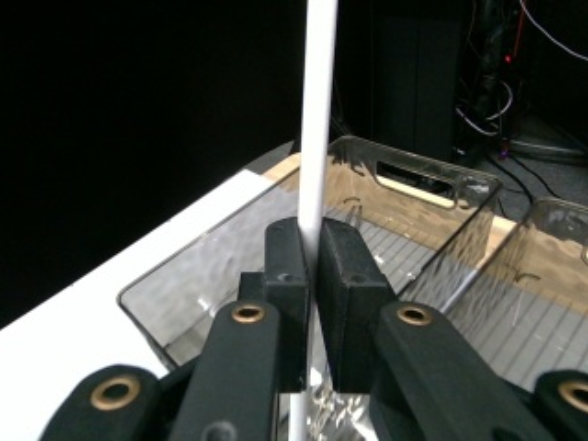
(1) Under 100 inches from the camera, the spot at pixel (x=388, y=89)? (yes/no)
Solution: Yes
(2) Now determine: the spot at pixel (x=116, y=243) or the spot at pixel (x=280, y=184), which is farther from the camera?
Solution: The spot at pixel (x=116, y=243)
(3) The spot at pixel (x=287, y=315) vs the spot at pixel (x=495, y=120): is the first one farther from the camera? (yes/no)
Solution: No
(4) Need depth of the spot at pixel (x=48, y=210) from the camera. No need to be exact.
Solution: 29 inches
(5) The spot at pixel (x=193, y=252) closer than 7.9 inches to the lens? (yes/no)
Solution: No
